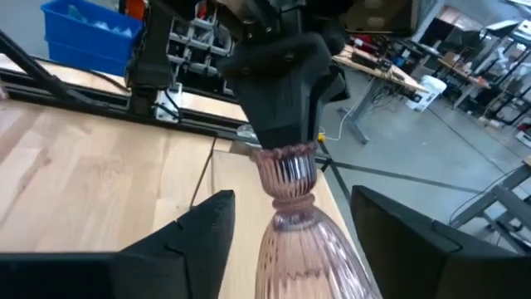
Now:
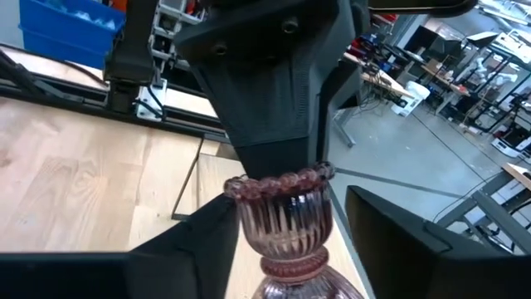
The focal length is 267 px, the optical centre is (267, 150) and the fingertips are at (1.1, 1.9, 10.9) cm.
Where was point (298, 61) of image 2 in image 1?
[294, 77]
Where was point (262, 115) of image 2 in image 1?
[272, 110]
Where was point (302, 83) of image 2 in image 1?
[297, 89]
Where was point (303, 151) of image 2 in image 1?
[298, 133]
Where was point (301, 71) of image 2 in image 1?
[296, 82]
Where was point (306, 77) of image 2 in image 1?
[299, 86]
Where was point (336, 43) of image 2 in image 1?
[318, 66]
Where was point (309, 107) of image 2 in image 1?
[301, 104]
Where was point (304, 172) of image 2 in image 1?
[298, 145]
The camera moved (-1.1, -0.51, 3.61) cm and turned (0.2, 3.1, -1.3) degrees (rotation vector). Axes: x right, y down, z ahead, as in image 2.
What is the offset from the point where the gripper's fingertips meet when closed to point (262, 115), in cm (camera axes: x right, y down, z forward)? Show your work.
Match in image 1: (272, 110)
Lens distortion: small
Corrected for the turn = (272, 110) rotated by (-0.2, -3.1, 1.3) degrees = (258, 111)
Shift in x = 258 - 262 = -4 px, too small to triangulate
Depth: about 9.7 cm
Right of the camera = (x - centre x) * depth / focal length = (262 - 267) * 9.7 / 267 = -0.2 cm
Down from the camera = (y - centre y) * depth / focal length = (115 - 150) * 9.7 / 267 = -1.3 cm
From the fingertips = (right, down, depth) - fingertips = (-0.2, -1.3, 9.7) - (1.1, 1.9, 10.9) = (-1.3, -3.2, -1.2) cm
Between the fingers? no
